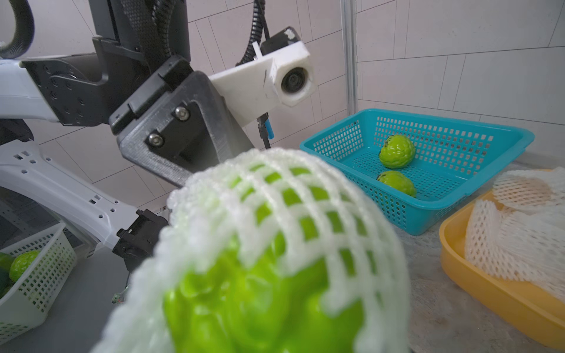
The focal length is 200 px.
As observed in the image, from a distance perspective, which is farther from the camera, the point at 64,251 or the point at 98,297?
the point at 64,251

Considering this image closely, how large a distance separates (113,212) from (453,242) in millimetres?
568

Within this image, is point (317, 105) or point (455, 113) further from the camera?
point (317, 105)

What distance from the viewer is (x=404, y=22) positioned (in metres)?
0.535

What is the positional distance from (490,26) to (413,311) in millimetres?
537

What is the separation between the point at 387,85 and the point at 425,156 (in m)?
0.294

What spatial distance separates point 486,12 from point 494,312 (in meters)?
0.518

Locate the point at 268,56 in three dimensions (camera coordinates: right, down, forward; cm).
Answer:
(-0.4, -8.1, 13.1)

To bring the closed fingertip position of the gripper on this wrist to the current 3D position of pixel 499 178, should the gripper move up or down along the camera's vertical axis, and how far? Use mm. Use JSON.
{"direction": "up", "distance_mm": 64}

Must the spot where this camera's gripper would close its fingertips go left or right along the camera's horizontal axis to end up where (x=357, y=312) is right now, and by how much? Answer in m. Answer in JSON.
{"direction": "right", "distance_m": 0.022}

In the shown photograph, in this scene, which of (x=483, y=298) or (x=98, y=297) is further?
(x=98, y=297)

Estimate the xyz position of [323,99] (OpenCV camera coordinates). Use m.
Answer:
(0.192, -0.314, 0.765)

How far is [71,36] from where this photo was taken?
47.0cm

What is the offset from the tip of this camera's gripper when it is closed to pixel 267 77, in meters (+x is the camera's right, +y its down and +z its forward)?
(-0.005, -0.119, 0.038)

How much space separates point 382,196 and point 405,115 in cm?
26.9

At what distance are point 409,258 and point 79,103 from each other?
0.457 metres

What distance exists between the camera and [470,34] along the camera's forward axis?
1.411 feet

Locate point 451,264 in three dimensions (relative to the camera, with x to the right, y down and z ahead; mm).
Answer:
(243, 99, 269)

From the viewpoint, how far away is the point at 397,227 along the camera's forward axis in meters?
0.384

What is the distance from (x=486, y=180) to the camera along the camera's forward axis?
284 millimetres

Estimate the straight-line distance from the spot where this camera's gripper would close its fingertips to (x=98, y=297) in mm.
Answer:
576

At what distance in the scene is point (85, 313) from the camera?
43.1 centimetres

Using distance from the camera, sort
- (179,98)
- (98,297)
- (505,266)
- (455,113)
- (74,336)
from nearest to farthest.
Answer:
(179,98) < (505,266) < (74,336) < (98,297) < (455,113)

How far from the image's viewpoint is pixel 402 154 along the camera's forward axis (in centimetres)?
46.8

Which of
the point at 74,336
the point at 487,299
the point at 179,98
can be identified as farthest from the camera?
the point at 74,336

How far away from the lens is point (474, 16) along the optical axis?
1.359 ft

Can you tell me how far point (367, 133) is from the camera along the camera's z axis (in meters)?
0.602
